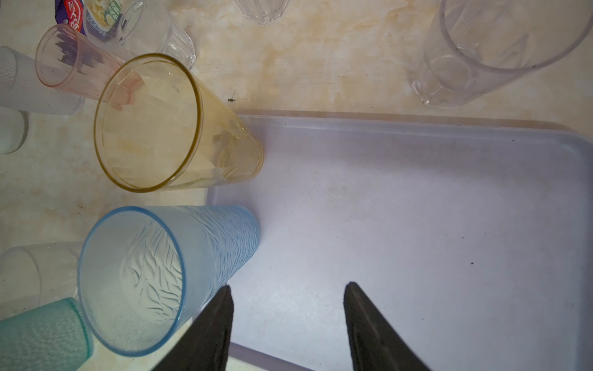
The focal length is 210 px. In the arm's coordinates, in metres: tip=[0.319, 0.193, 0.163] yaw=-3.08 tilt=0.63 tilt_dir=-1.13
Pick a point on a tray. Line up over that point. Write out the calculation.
Tray: pixel (447, 215)
Spot straight below the gripper: (319, 239)
Gap right in the picture ≈ 0.128 m
Gap up in the picture ≈ 0.025 m
Picture right, in the arm's axes = (cos(yaw), sin(yaw)) = (cos(-3.08), sin(-3.08)) = (-0.998, -0.062)
Picture up, in the arm's axes = (-sin(yaw), cos(yaw)) = (0.062, -0.998)
Move = gap right × picture right + gap up × picture up = 0.128 × (-0.998, -0.062) + 0.025 × (0.062, -0.998) = (-0.126, -0.033) m
Target = tip + move = (0.319, 0.193) + (-0.126, -0.033) = (0.193, 0.160) m
Length of the move = √((-0.126)² + (-0.033)²) = 0.130 m
Lined up before the move (within 0.02 m)? 0.130 ≥ 0.02, so no
